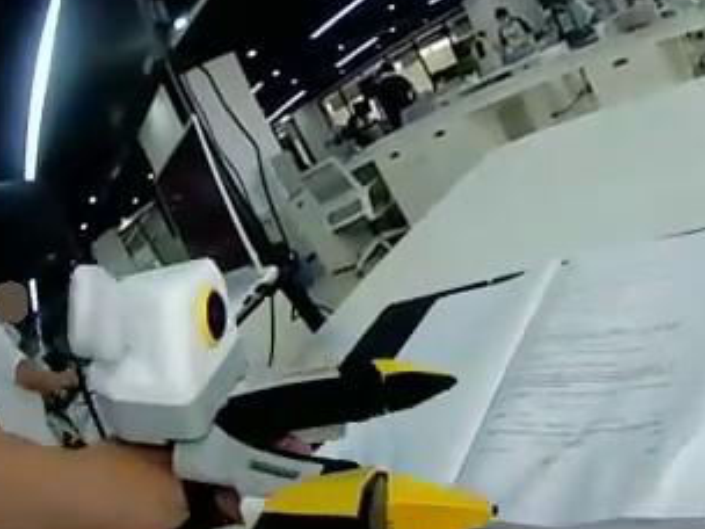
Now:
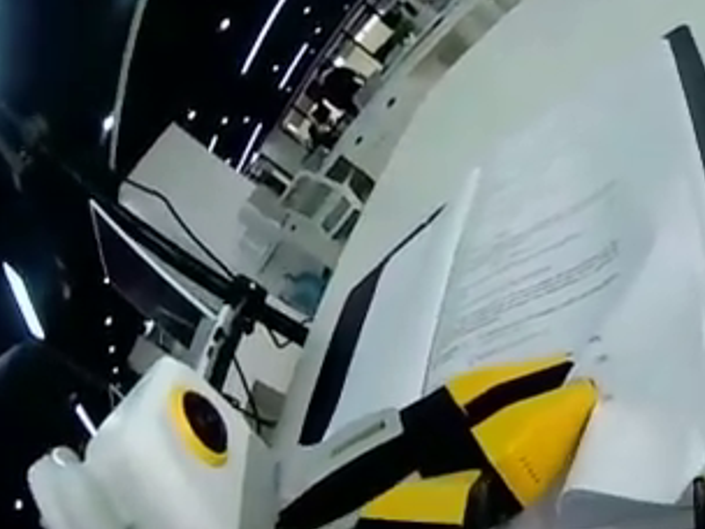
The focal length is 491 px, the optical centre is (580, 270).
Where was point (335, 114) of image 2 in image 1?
[374, 115]
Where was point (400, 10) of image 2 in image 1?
[470, 45]
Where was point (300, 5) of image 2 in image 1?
[388, 0]
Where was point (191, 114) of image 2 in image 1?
[251, 53]
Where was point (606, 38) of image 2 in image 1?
[685, 197]
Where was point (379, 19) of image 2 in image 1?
[449, 44]
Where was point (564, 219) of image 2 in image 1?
[634, 335]
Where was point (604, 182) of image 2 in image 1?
[669, 320]
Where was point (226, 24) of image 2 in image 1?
out of view
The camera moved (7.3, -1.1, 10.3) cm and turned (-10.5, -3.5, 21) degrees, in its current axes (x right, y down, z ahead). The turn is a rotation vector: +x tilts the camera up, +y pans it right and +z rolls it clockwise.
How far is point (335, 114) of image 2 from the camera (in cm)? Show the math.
Match in image 1: (374, 115)
Lens distortion: too large to triangulate
Depth: about 444.3 cm
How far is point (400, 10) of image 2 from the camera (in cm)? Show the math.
Match in image 1: (470, 45)
Lens distortion: too large to triangulate
Depth: about 494.7 cm
